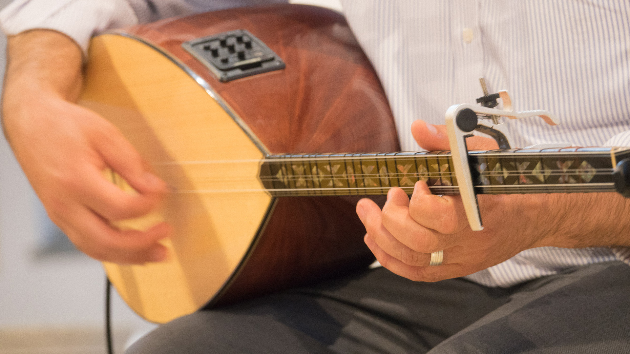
1. I'd like the distance from the camera to the black control panel. Answer in centimeters. Reply in plain English.
It's about 39.0 cm away.
